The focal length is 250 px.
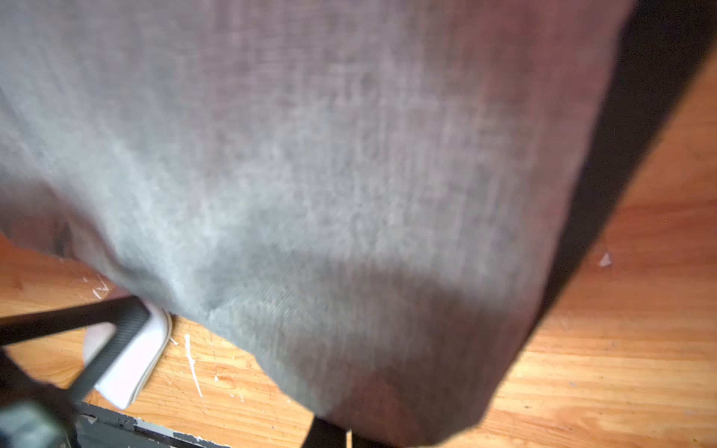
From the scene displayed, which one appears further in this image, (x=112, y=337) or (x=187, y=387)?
(x=187, y=387)

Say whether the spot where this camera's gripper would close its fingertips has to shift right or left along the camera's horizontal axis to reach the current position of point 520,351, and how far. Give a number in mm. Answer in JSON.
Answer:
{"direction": "right", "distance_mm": 76}

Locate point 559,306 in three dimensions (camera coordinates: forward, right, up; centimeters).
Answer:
(11.2, 9.2, -3.5)

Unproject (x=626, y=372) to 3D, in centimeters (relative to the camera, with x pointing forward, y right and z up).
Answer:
(10.9, 11.8, -6.0)

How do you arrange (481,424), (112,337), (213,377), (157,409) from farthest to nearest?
(157,409), (213,377), (112,337), (481,424)

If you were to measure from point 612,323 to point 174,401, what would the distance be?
298 mm

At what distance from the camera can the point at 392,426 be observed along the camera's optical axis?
84 mm

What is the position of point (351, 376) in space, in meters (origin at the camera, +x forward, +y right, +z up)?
(0.081, -0.001, -0.046)

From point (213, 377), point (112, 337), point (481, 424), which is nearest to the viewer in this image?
point (481, 424)

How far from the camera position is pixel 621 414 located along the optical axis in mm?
112

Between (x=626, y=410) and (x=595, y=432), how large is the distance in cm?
1.7

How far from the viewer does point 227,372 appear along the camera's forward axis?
7.24 inches

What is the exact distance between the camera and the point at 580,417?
0.385 ft

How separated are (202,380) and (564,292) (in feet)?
0.79

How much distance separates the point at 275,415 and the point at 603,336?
0.641 ft

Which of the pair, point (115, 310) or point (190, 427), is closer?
point (115, 310)

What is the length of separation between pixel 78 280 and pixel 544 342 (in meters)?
0.34

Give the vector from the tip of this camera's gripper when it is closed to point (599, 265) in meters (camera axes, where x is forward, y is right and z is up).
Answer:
(0.010, 0.103, 0.034)

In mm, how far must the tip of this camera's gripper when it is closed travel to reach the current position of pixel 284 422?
124

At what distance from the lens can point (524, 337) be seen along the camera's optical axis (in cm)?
11.4

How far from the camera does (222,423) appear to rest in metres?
0.20

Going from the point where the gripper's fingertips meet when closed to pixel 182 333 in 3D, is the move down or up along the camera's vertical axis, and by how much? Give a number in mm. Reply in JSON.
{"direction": "down", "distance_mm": 29}

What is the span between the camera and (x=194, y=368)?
0.638 feet

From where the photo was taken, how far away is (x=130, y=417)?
237 mm

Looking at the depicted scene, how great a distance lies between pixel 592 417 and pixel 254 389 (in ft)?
0.64

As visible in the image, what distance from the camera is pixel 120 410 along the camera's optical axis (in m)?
0.24
